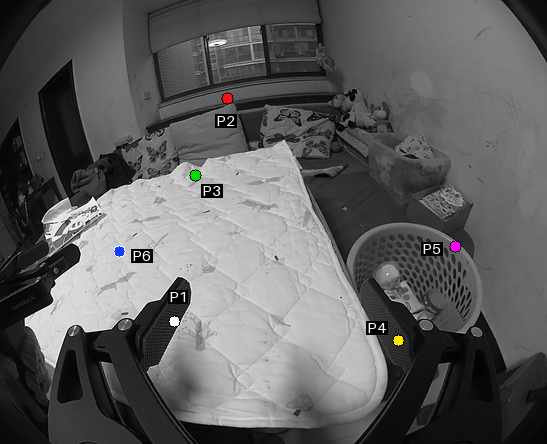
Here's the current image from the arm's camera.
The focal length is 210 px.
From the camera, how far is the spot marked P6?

around 358mm

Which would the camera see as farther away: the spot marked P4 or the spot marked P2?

the spot marked P2

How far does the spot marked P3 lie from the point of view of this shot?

around 617mm

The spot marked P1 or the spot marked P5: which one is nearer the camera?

the spot marked P1

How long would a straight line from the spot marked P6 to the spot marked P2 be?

around 2204mm

